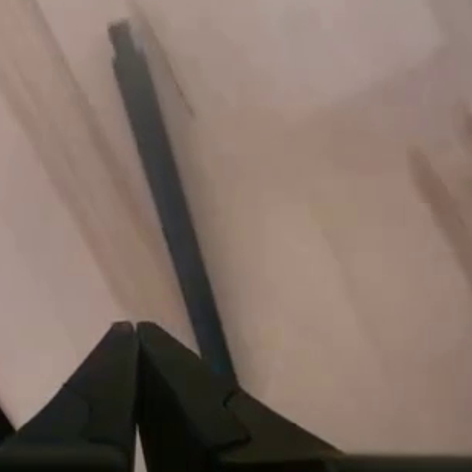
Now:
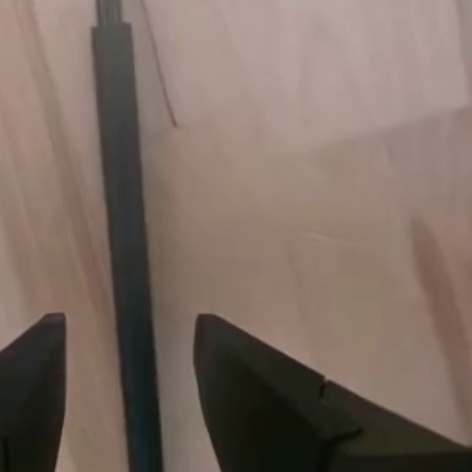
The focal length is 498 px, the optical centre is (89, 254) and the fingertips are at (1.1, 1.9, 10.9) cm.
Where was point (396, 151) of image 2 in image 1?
[385, 101]
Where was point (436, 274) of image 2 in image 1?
[437, 190]
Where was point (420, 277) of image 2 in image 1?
[424, 197]
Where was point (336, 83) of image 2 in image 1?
[323, 55]
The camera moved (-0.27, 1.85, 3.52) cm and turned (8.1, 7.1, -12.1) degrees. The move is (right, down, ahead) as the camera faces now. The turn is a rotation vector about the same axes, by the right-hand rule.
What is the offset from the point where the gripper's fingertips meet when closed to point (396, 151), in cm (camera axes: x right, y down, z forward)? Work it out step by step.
In image 1: (385, 101)
Lens distortion: small
Corrected for the turn = (385, 101) rotated by (-8.1, -7.1, 12.1) degrees = (317, 235)
Shift in y = 235 - 151 = 84 px
Pixels from centre = 235 - 254 = -19 px
Depth = (focal length × move down - pixels from centre × move ahead) / shift = (498 × 1.85 - (-19) × 3.52) / 84 = (921.3 - (-66.88)) / 84 = 988.18 / 84 = 11.8 cm
Right of the camera = (x - centre x) × depth / focal length = (396 - 89) × 11.8 / 498 = 7.3 cm
Down from the camera = (y - centre y) × depth / focal length = (151 - 254) × 11.8 / 498 = -2.4 cm
Offset = (right, down, depth) - fingertips = (7.3, -2.4, 11.8) - (1.1, 1.9, 10.9) = (6.2, -4.3, 0.9) cm
Would the fingertips close on that exact spot? no
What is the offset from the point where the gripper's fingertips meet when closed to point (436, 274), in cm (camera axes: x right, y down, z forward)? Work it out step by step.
In image 1: (437, 190)
Lens distortion: small
Corrected for the turn = (437, 190) rotated by (-8.1, -7.1, 12.1) degrees = (351, 325)
Shift in x = 351 - 436 = -85 px
Pixels from centre = 351 - 89 = 262 px
Depth = (focal length × move right - pixels from centre × move ahead) / shift = (498 × (-0.27) - 262 × 3.52) / (-85) = (-134.46 - 922.24) / (-85) = -1056.7 / (-85) = 12.4 cm
Right of the camera = (x - centre x) × depth / focal length = (436 - 89) × 12.4 / 498 = 8.6 cm
Down from the camera = (y - centre y) × depth / focal length = (274 - 254) × 12.4 / 498 = 0.5 cm
Offset = (right, down, depth) - fingertips = (8.6, 0.5, 12.4) - (1.1, 1.9, 10.9) = (7.5, -1.4, 1.5) cm
Would the fingertips close on that exact spot? no
